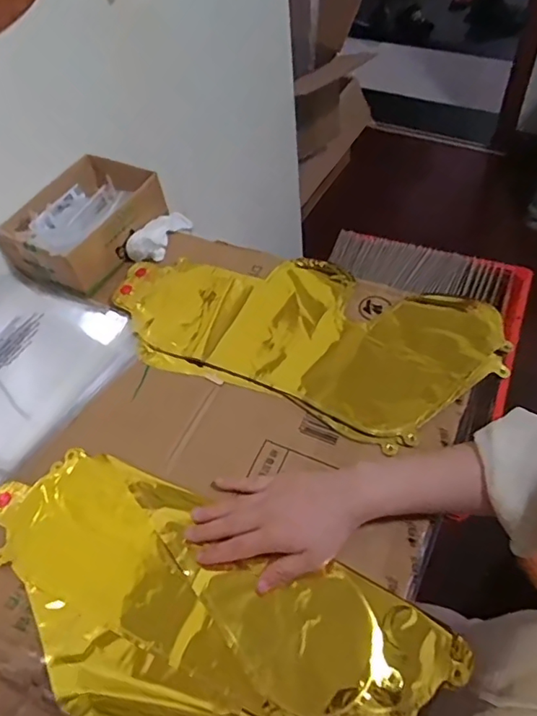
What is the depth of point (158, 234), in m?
0.708
